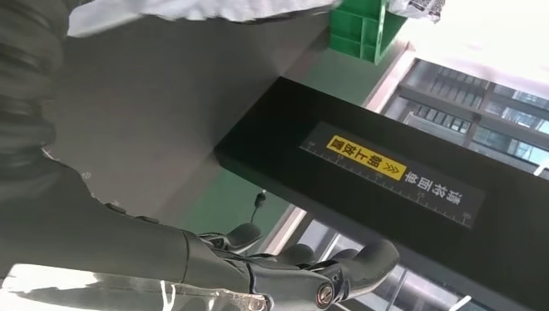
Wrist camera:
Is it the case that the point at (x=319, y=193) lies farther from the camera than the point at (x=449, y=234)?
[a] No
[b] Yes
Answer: [b] Yes
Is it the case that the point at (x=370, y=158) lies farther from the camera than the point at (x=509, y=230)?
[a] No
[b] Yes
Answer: [b] Yes
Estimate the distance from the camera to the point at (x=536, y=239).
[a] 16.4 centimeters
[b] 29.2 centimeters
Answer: [b] 29.2 centimeters
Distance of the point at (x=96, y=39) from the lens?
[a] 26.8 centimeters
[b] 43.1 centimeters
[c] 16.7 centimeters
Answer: [a] 26.8 centimeters
